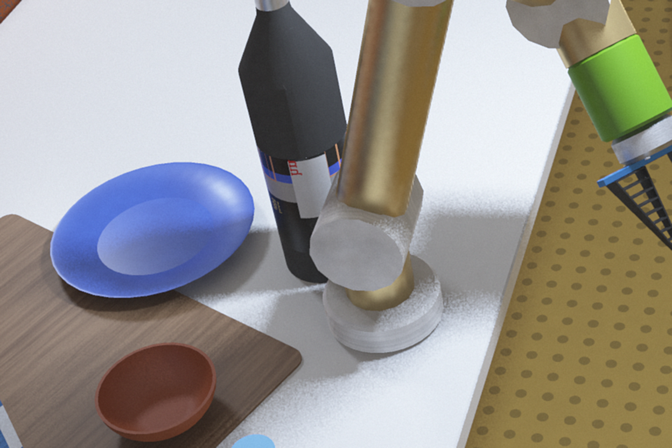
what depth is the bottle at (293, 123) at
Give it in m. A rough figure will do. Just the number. 1.2
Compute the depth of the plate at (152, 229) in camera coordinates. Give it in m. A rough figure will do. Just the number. 1.4
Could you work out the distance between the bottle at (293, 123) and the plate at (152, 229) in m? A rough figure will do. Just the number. 0.3
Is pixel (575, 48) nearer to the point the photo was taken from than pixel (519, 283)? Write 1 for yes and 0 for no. 1
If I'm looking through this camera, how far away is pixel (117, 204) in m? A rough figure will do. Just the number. 1.4
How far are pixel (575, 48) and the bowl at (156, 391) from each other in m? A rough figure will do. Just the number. 0.5
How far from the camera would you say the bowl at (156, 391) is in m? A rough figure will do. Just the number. 1.2
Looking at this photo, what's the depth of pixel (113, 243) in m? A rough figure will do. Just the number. 1.4
